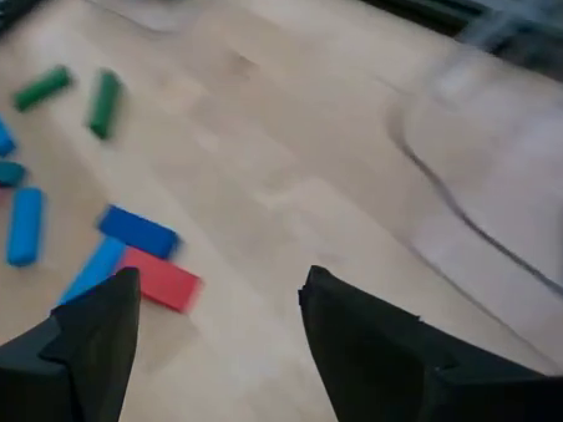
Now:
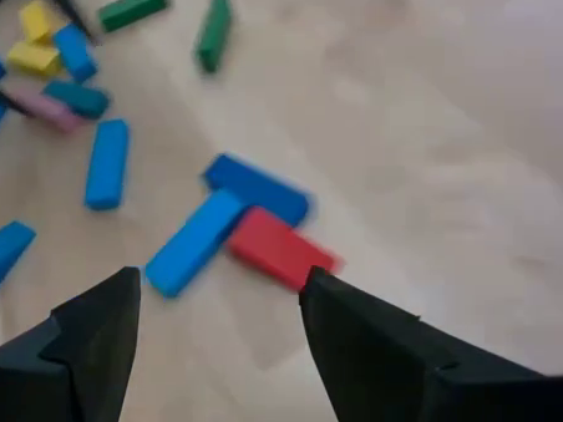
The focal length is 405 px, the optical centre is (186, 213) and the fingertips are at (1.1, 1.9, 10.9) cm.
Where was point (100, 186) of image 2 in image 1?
[19, 245]
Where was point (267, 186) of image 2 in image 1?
[145, 227]
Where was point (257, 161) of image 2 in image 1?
[141, 207]
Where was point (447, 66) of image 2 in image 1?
[278, 114]
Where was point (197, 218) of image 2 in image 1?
[94, 261]
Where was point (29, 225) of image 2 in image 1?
out of view
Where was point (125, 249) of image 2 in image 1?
[43, 295]
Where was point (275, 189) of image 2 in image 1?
[151, 230]
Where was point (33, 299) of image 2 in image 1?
out of view
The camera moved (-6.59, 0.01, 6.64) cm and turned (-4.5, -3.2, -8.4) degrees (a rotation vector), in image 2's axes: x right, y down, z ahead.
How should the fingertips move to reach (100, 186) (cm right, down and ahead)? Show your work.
Same point in image 1: (19, 245)
Lens distortion: small
With the camera's turn undone = (19, 245) rotated by (4.5, 3.2, 8.4) degrees = (44, 190)
Shift in x = 44 - 100 = -56 px
Pixels from centre = 44 - 186 = -142 px
Depth = (focal length × move right - pixels from centre × move ahead) / shift = (405 × (-6.59) - (-142) × 6.64) / (-56) = (-2668.95 - (-942.88)) / (-56) = -1726.07 / (-56) = 30.8 cm
Right of the camera = (x - centre x) × depth / focal length = (100 - 186) × 30.8 / 405 = -6.5 cm
Down from the camera = (y - centre y) × depth / focal length = (186 - 213) × 30.8 / 405 = -2.1 cm
From the fingertips = (right, down, depth) - fingertips = (-6.5, -2.1, 30.8) - (1.1, 1.9, 10.9) = (-7.6, -4.0, 19.9) cm
Between the fingers? no
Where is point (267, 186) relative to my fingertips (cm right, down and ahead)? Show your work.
Same point in image 1: (145, 227)
Lens distortion: small
With the camera's turn undone = (145, 227) rotated by (4.5, 3.2, 8.4) degrees = (168, 191)
Shift in x = 168 - 267 = -99 px
Pixels from centre = 168 - 186 = -18 px
Depth = (focal length × move right - pixels from centre × move ahead) / shift = (405 × (-6.59) - (-18) × 6.64) / (-99) = (-2668.95 - (-119.52)) / (-99) = -2549.43 / (-99) = 25.8 cm
Right of the camera = (x - centre x) × depth / focal length = (267 - 186) × 25.8 / 405 = 5.2 cm
Down from the camera = (y - centre y) × depth / focal length = (186 - 213) × 25.8 / 405 = -1.7 cm
From the fingertips = (right, down, depth) - fingertips = (5.2, -1.7, 25.8) - (1.1, 1.9, 10.9) = (4.1, -3.6, 14.9) cm
Between the fingers? no
